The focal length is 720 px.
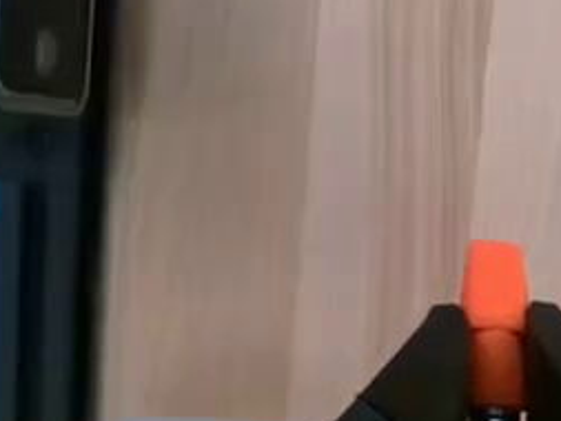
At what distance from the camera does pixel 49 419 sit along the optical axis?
21.0 cm

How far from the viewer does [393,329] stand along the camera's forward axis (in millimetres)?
206

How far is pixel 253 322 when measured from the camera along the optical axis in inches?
8.17

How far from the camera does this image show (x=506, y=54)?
0.195 m

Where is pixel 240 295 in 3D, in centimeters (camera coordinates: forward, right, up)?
(20.7, -1.0, -2.4)

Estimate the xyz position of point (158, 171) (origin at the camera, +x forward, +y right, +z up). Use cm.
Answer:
(20.4, -3.1, 1.0)

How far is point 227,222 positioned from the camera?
8.06 inches

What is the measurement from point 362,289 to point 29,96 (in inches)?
3.83

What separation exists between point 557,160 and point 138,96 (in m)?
0.116

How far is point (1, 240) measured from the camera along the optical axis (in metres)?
0.205

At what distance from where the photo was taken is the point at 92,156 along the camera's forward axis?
7.97 inches

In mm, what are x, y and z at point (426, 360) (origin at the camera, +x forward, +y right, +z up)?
(81, 17, -17)

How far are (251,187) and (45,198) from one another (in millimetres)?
53

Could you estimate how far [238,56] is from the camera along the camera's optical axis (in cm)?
19.9

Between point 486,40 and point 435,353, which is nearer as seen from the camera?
point 435,353

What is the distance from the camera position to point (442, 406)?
70 millimetres

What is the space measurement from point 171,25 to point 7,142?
54mm

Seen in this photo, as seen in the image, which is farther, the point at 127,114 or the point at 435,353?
the point at 127,114

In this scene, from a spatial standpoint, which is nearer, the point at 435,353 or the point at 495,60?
the point at 435,353

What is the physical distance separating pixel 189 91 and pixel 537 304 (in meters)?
0.126

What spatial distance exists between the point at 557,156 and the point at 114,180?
0.402 ft
